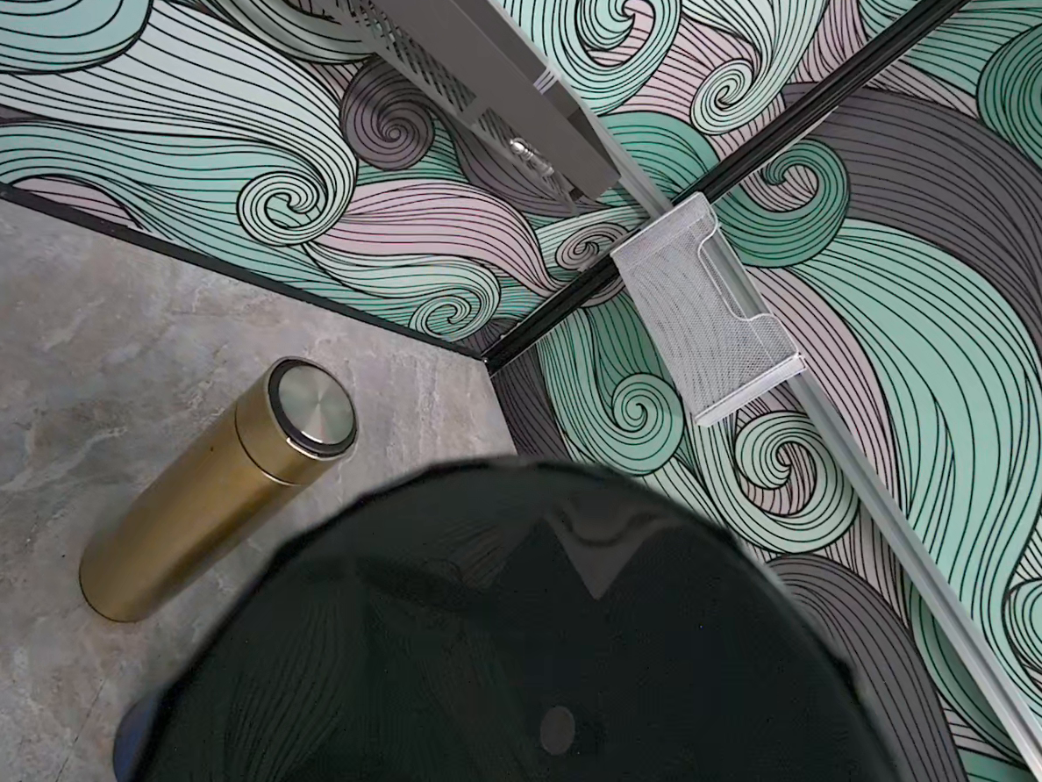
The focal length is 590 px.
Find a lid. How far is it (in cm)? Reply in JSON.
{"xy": [305, 393], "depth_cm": 33.2}
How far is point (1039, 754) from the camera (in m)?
0.560
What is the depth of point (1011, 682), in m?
0.604
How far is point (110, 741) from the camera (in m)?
0.366
